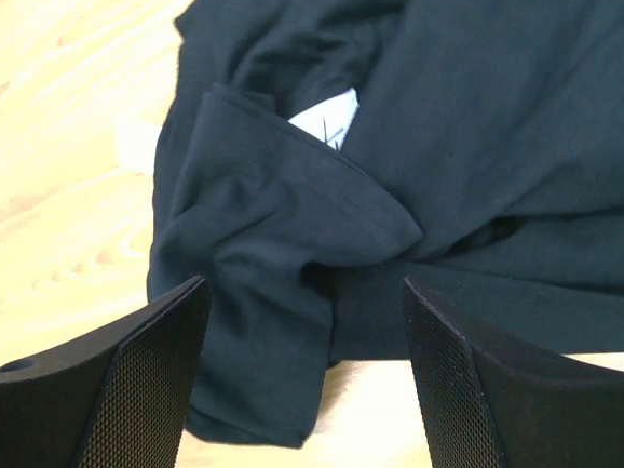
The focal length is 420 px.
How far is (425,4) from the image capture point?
0.208 m

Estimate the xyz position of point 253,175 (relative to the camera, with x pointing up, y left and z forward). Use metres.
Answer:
(0.032, 0.032, 0.231)

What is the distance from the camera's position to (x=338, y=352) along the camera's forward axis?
232mm

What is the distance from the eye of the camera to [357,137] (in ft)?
0.737

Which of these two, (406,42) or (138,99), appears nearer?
(406,42)

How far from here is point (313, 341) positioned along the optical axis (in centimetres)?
22.2

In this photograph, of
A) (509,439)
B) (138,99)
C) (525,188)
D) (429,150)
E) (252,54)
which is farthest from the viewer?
(138,99)

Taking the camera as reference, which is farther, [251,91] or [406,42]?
[251,91]

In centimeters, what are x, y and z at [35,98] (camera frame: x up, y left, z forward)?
(10.7, 21.9, 33.5)

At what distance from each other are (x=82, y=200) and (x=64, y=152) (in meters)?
0.041

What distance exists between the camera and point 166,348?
111mm

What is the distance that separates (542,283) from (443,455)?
12.2cm

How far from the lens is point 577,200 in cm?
18.4

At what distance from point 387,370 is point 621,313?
116mm

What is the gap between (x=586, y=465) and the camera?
0.052 m

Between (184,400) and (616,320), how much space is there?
0.185 meters

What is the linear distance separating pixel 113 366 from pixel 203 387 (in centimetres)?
15.5

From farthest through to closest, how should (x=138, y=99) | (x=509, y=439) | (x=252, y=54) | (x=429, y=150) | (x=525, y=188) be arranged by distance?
(x=138, y=99), (x=252, y=54), (x=429, y=150), (x=525, y=188), (x=509, y=439)

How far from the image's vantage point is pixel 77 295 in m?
0.327

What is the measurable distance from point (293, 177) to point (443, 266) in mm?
90

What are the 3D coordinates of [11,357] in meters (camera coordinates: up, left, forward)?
(-0.105, 0.256, 0.360)

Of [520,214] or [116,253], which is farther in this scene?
[116,253]

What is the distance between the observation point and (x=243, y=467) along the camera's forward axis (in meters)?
0.274
